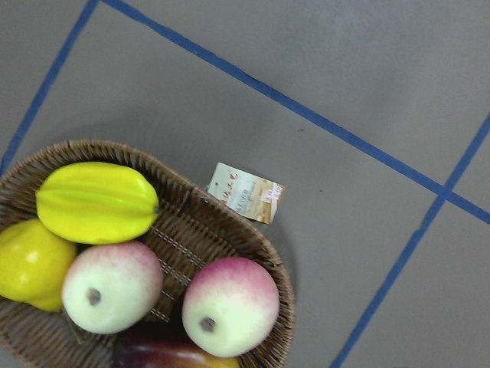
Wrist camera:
Input: Going from the bottom of the image toward the top, which do you get to later: the pink apple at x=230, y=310 or the paper tag at x=253, y=195?
Output: the paper tag
Input: Which is nearer to bumping into the bottom border of the picture: the pink apple or the paper tag at x=253, y=195?
Output: the pink apple
